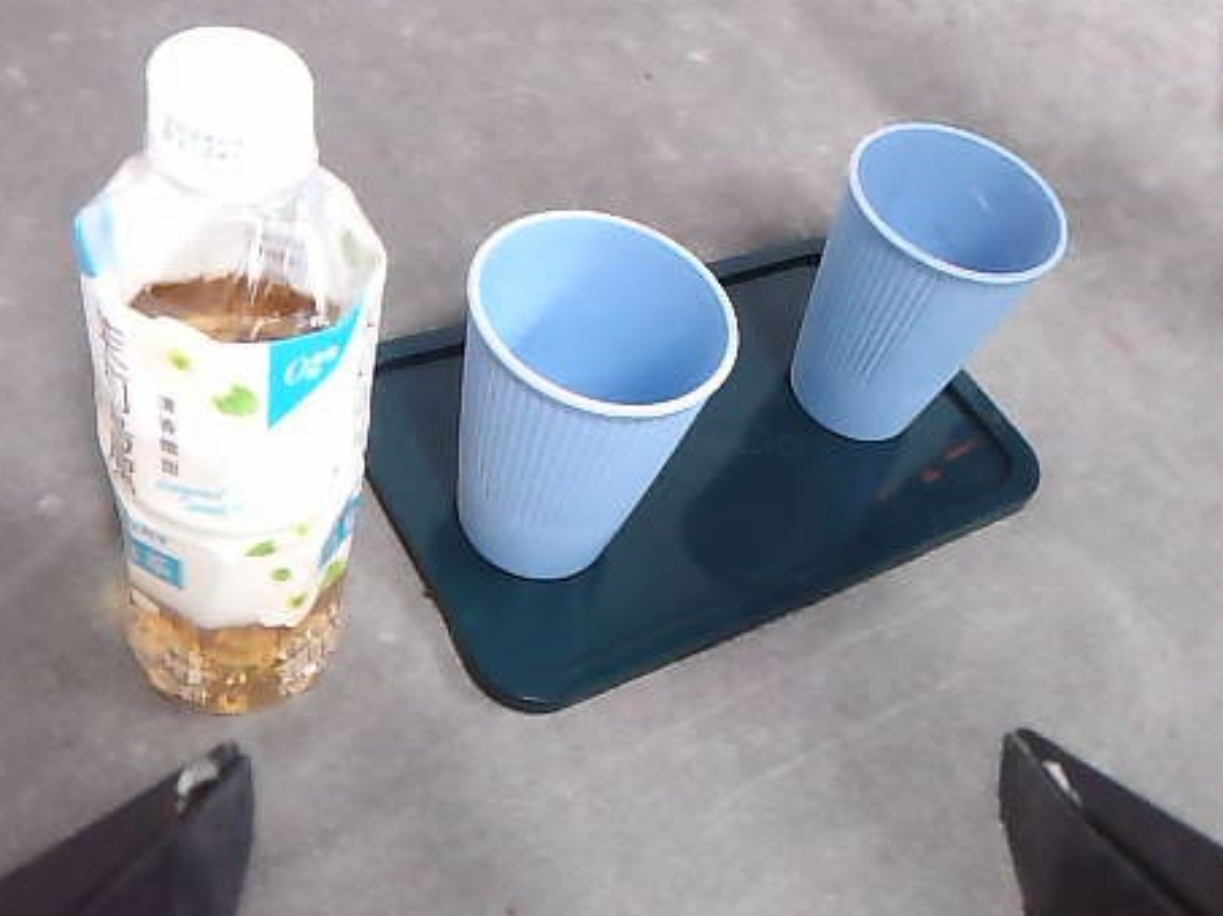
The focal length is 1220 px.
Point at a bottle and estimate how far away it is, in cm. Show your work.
Location: (236, 263)
Opposite edges: (95, 384), (374, 352)
Size in the image = sqrt((374 - 95)^2 + (384 - 352)^2) = 281 px
Actual size ≈ 6.2 cm
Depth = focal length * actual size / size in the image = 1220 * 6.2 / 281 = 26.9 cm
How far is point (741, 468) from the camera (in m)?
0.485
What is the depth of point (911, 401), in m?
0.492
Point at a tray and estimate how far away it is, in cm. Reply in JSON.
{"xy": [768, 512], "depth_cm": 47.5}
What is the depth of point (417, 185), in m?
0.541
